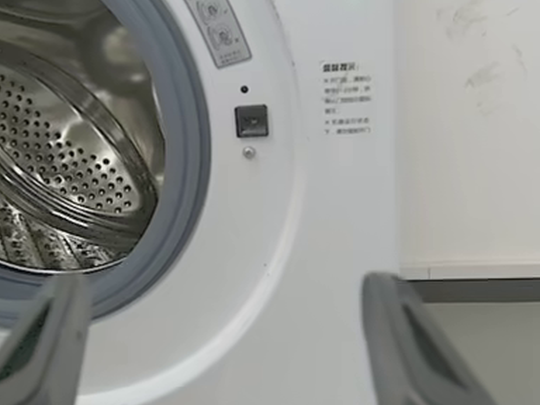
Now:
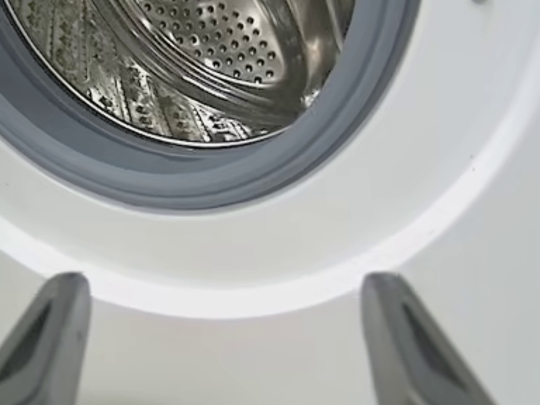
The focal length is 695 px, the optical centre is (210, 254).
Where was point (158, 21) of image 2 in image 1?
[26, 166]
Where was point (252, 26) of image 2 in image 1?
[108, 165]
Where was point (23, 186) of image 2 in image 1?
out of view
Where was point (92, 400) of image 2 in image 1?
out of view
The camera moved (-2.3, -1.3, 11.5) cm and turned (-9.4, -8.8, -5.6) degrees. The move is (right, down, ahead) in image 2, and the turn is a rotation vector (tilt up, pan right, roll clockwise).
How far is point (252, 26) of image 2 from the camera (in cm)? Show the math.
Match in image 1: (108, 165)
Lens distortion: small
Corrected for the turn = (108, 165) rotated by (9.4, 8.8, 5.6) degrees = (229, 42)
Parallax in x = 229 - 252 = -23 px
Pixels from centre = 229 - 210 = 19 px
Depth = (focal length · move right - pixels from centre · move ahead) / parallax = (695 · (-2.3) - 19 · 11.5) / (-23) = (-1598.5 - 218.5) / (-23) = -1817 / (-23) = 79.0 cm
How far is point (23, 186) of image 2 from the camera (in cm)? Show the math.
Match in image 1: out of view, so can't triangulate
Depth by eye ≈ 53.2 cm
